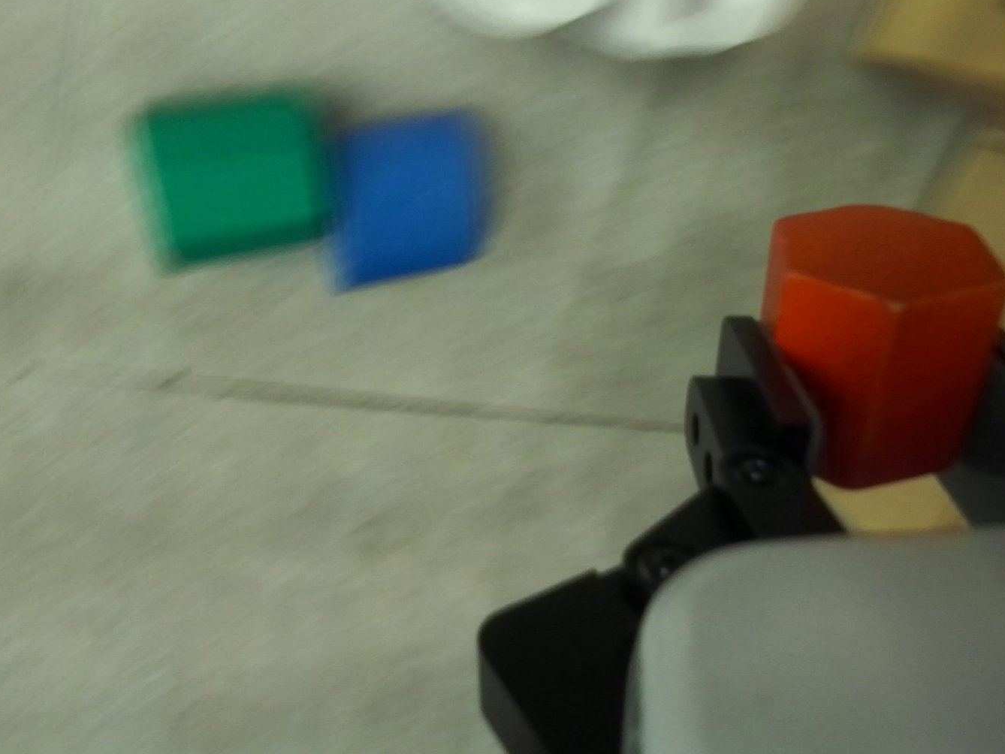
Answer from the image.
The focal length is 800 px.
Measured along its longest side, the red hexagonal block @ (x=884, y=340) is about 52 millimetres.
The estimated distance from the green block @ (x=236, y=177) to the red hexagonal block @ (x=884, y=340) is 144 millimetres.
